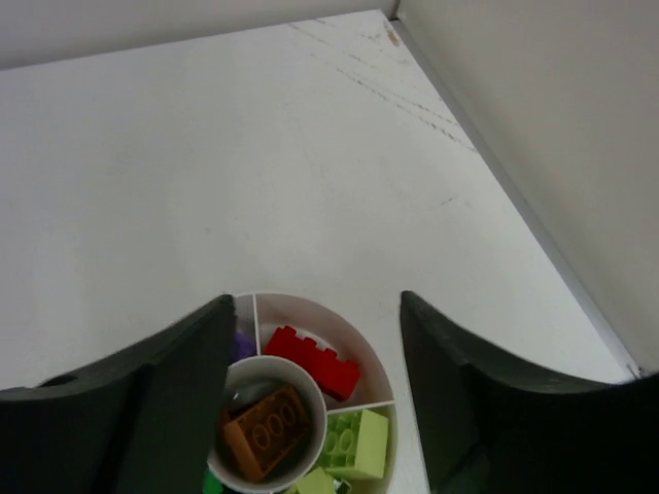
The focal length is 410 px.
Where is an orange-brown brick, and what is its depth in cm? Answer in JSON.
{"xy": [264, 434], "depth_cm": 21.6}
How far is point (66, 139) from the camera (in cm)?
38.6
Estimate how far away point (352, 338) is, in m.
0.25
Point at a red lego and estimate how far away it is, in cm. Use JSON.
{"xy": [337, 376], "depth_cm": 26.0}
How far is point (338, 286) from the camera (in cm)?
35.5
